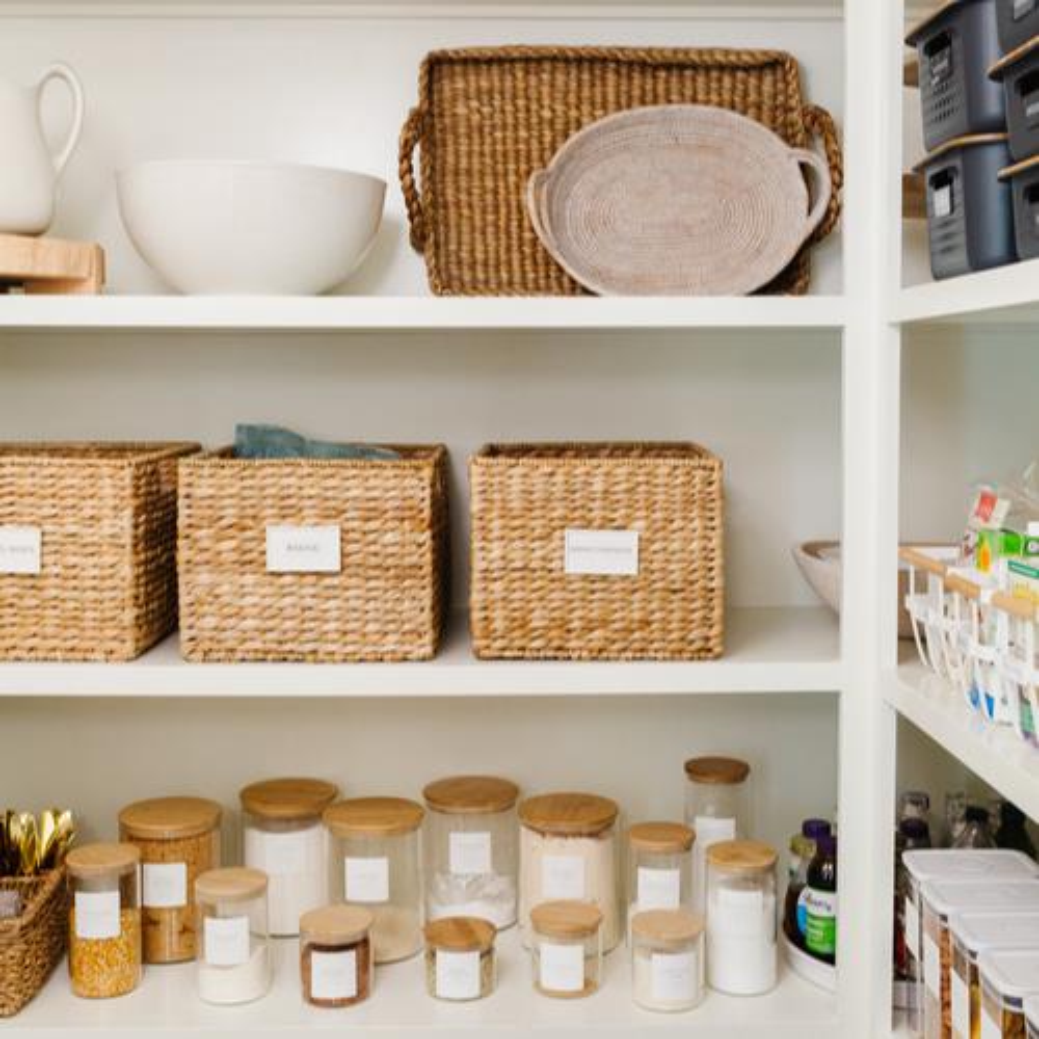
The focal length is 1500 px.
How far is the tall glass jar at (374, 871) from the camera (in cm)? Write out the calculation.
Edges: (377, 796), (378, 965)
True span ~ 20.6 cm
Apparent span = sqrt((378 - 377)**2 + (965 - 796)**2) = 169 px
Depth = focal length * true span / apparent span = 1500 * 20.6 / 169 = 182.8 cm
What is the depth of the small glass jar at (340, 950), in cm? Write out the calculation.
Edges: (334, 904), (334, 1008)
True span ~ 11.7 cm
Apparent span = 1008 - 904 = 104 px
Depth = focal length * true span / apparent span = 1500 * 11.7 / 104 = 168.8 cm
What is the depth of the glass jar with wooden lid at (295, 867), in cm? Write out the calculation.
Edges: (287, 776), (287, 938)
True span ~ 19.9 cm
Apparent span = 938 - 776 = 162 px
Depth = focal length * true span / apparent span = 1500 * 19.9 / 162 = 184.3 cm
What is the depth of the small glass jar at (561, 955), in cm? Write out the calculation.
Edges: (566, 899), (566, 998)
True span ~ 11.1 cm
Apparent span = 998 - 899 = 99 px
Depth = focal length * true span / apparent span = 1500 * 11.1 / 99 = 168.2 cm
